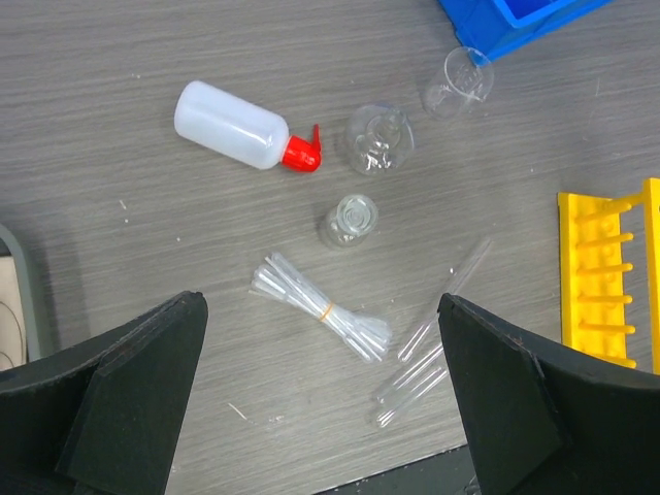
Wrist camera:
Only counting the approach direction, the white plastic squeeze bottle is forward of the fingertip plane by 0.266 metres.
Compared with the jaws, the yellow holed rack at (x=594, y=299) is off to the right.
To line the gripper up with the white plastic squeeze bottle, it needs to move 0.100 metres to the left.
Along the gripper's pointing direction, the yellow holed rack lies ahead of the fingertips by 0.165 metres.
